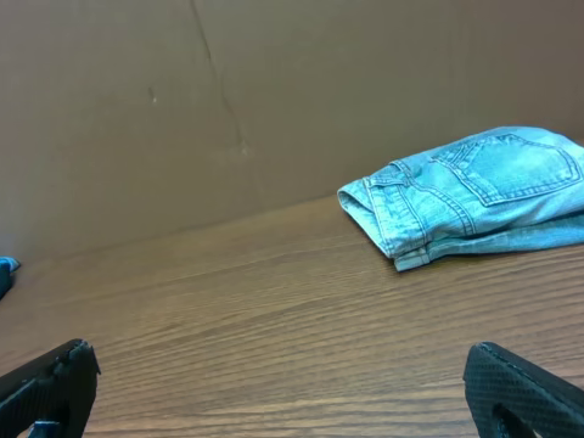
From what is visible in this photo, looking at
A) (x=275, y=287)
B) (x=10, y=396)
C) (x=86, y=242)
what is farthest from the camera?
(x=86, y=242)

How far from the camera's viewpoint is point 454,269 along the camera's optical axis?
39.6cm

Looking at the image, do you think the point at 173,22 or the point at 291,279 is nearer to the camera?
the point at 291,279

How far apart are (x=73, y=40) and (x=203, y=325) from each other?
427 millimetres

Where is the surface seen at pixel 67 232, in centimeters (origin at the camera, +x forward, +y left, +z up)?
(69.4, 40.3, -2.5)

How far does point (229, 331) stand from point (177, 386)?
0.242 feet

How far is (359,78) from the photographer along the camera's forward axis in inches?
21.37

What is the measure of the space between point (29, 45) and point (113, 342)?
1.396 feet

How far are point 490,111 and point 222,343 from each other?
0.48 metres

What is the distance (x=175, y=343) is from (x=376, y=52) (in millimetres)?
439

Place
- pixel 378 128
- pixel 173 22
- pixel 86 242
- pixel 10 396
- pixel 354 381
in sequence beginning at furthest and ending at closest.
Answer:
pixel 86 242 > pixel 378 128 > pixel 173 22 > pixel 354 381 > pixel 10 396

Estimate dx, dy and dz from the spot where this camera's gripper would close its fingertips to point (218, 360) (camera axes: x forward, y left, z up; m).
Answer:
(0.276, 0.066, -0.100)

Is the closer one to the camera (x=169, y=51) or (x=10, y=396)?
(x=10, y=396)

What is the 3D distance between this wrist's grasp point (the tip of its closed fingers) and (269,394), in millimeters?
251

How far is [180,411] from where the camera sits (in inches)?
12.92

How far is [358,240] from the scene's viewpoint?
0.49 m

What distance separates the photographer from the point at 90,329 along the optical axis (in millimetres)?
480

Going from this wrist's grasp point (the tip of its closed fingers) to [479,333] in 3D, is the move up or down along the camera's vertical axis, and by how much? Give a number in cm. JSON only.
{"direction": "down", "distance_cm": 5.7}

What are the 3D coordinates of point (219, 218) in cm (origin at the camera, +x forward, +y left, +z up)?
(66.4, 12.2, 0.1)

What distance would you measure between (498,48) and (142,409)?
588 millimetres

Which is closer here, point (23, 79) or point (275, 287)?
point (275, 287)

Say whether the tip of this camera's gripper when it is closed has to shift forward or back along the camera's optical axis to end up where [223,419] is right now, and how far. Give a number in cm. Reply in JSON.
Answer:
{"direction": "forward", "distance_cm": 21.6}

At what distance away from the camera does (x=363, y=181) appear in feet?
1.72

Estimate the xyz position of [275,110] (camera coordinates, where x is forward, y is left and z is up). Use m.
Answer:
(0.568, 0.024, 0.157)

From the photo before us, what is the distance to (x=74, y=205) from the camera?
0.66 m

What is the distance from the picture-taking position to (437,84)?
1.787ft

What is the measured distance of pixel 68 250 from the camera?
0.71 m
